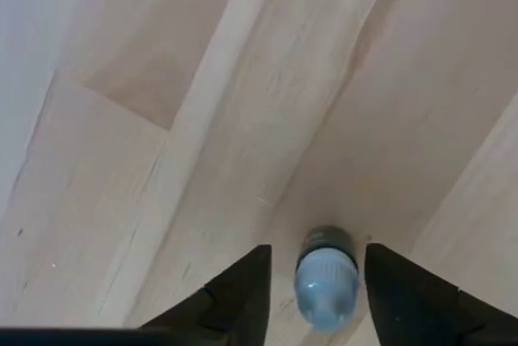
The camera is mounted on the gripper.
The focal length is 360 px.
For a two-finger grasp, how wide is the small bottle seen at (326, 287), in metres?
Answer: 0.018 m
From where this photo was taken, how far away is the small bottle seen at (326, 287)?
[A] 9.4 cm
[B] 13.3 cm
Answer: [A] 9.4 cm
